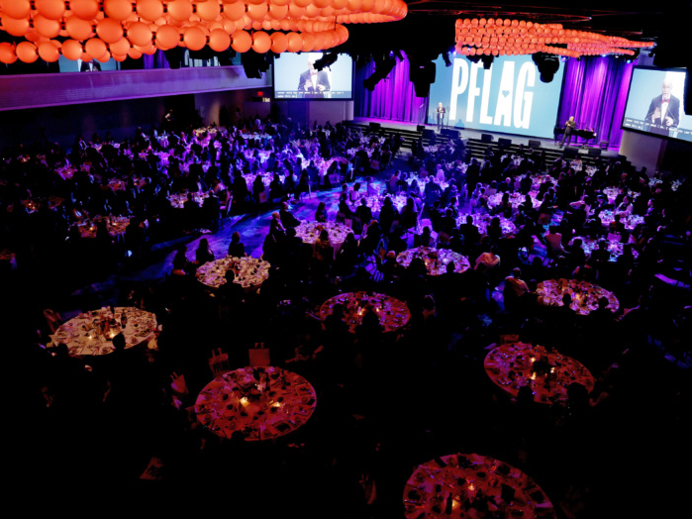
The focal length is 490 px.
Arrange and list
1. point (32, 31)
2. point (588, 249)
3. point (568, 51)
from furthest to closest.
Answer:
point (568, 51) → point (588, 249) → point (32, 31)

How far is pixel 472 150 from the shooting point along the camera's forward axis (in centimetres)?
2101

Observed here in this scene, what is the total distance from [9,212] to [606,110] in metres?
21.1

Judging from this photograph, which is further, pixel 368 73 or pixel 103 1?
pixel 368 73

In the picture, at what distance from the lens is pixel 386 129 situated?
24129 millimetres

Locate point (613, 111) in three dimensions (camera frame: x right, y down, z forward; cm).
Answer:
(1104, -612, 2009)

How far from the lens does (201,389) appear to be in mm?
5788

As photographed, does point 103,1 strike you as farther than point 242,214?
No

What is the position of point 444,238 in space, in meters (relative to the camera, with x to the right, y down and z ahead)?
(1.96, -0.43, 9.74)

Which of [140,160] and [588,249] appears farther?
[140,160]

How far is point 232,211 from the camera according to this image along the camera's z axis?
13380 mm

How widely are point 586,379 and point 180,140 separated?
1601 centimetres

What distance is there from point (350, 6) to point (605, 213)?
10.4 m

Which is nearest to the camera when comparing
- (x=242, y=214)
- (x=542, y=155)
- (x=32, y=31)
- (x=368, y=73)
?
(x=32, y=31)

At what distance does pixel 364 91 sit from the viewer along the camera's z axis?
27122 millimetres

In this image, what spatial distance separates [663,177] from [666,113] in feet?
6.87

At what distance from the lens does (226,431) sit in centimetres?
481

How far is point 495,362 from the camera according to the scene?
5.83m

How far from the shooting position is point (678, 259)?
924cm

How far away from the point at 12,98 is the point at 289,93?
11.3 m

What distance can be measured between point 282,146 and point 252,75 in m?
7.12

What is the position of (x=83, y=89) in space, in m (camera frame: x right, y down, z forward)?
(-8.04, -5.21, 14.95)

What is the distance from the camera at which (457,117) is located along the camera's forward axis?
2340cm
